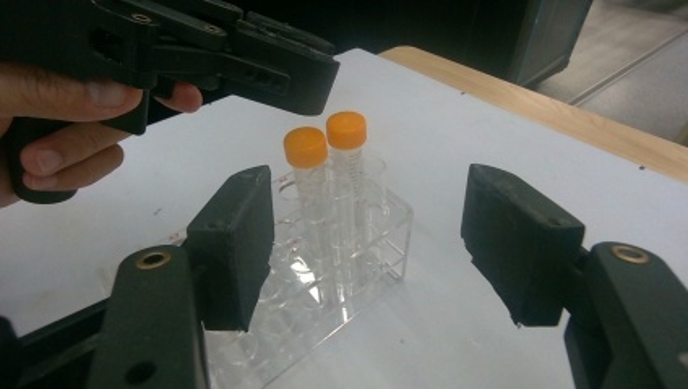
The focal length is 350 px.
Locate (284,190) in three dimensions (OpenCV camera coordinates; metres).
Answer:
(-0.052, -0.003, 0.314)

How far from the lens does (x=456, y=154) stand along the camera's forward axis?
0.349m

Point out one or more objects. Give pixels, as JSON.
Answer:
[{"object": "clear plastic rack", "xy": [369, 243]}]

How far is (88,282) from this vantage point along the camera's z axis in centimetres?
25.9

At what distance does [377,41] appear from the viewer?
58.48 inches

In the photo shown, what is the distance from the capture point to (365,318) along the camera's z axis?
0.231 meters

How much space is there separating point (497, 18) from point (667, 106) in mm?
1070

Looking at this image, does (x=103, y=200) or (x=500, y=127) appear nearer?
(x=103, y=200)

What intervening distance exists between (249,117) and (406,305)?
11.36 inches

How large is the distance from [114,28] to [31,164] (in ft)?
0.278

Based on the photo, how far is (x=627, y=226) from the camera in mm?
275

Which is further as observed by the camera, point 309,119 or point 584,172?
point 309,119

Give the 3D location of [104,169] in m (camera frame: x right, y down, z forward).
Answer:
(-0.117, -0.012, 0.171)

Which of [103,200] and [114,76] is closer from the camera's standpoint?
[114,76]

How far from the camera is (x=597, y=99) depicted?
5.615 feet

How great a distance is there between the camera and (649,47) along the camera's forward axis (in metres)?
2.101

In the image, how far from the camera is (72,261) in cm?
27.3

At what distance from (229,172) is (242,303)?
0.285 metres
